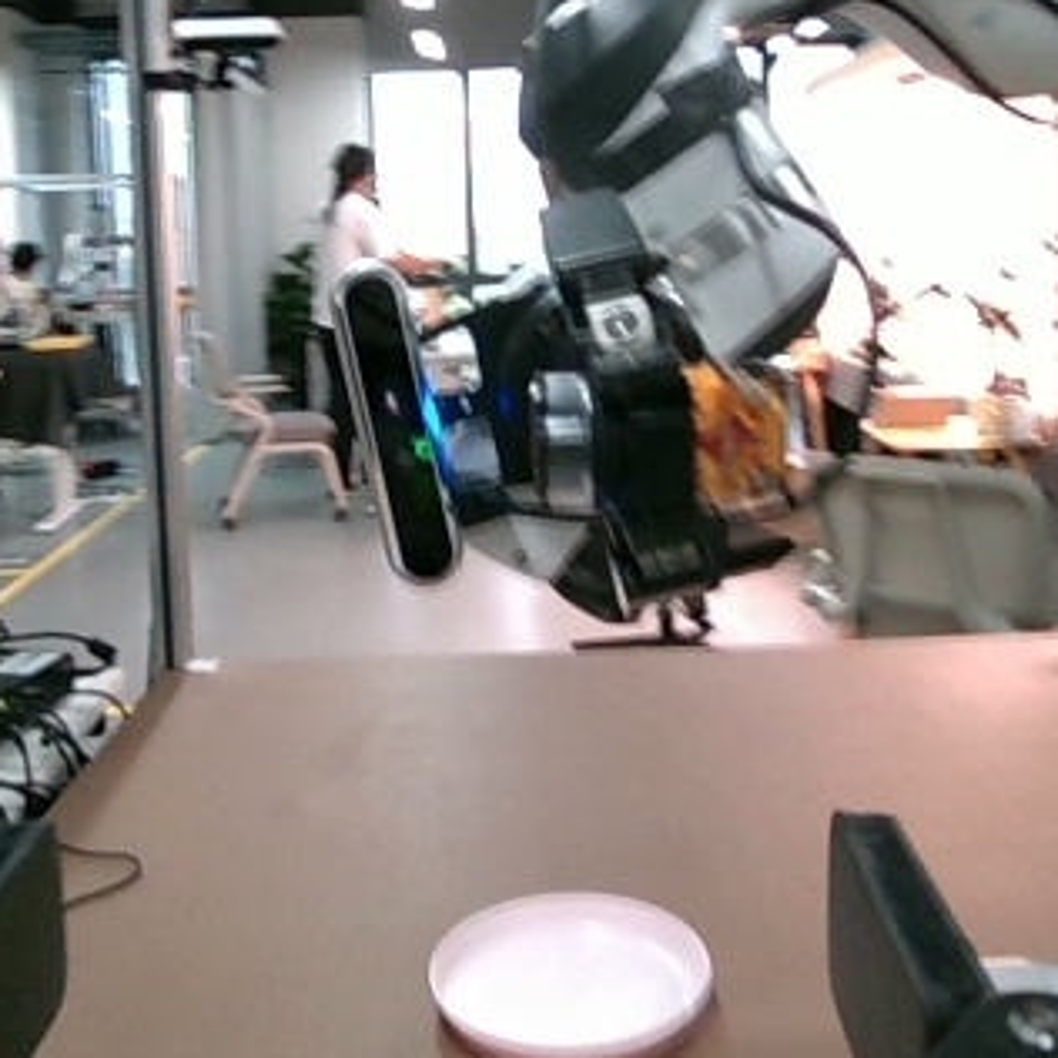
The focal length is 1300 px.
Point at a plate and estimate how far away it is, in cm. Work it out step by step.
Pixel: (564, 986)
Edges: (430, 982), (711, 982)
Span in the image = 711 - 430 = 281 px
Actual span ≈ 18.4 cm
Depth = focal length × actual span / span in the image = 1300 × 18.4 / 281 = 85.1 cm
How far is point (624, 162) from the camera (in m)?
0.60
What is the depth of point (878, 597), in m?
2.26
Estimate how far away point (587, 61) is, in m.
0.60
